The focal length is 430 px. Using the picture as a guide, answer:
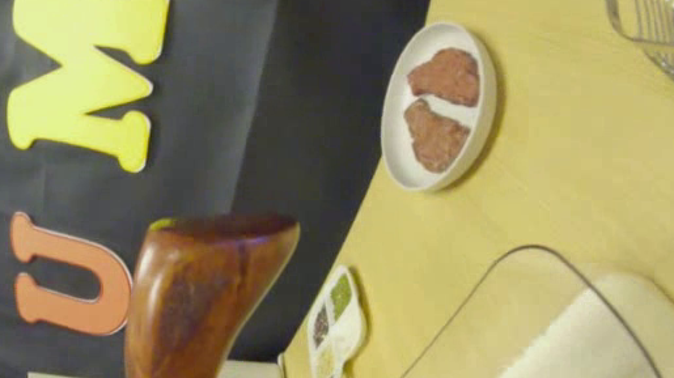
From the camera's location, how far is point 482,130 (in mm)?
403

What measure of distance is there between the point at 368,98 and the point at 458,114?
22.5 cm

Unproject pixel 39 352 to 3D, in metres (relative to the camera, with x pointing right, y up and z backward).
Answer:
(-0.653, -0.438, -0.714)

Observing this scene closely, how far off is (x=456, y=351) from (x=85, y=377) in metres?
0.84

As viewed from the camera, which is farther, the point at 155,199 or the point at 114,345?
the point at 114,345

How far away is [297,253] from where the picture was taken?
74.1cm

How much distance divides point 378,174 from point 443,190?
19.2 centimetres

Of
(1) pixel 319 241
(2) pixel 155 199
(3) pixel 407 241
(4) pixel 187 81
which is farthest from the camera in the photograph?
(1) pixel 319 241

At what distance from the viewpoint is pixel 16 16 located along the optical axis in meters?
0.49

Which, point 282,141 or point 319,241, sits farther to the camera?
point 319,241

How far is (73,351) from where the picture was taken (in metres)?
0.73

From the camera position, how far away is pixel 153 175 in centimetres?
65.2

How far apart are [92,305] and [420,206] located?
26.30 inches

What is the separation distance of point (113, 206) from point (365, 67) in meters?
0.51

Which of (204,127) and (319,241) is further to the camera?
(319,241)

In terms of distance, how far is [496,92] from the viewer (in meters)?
0.40

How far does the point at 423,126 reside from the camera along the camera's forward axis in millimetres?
512

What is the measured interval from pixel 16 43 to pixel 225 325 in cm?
73.1

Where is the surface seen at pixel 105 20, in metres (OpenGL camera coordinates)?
(-0.332, 0.314, -0.536)

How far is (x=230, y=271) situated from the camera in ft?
0.24

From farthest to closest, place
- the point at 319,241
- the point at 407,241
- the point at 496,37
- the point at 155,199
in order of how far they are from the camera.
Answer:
the point at 319,241 → the point at 155,199 → the point at 407,241 → the point at 496,37

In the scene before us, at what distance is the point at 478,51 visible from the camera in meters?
0.40

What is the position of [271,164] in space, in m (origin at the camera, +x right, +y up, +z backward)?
(-0.104, 0.045, -0.669)
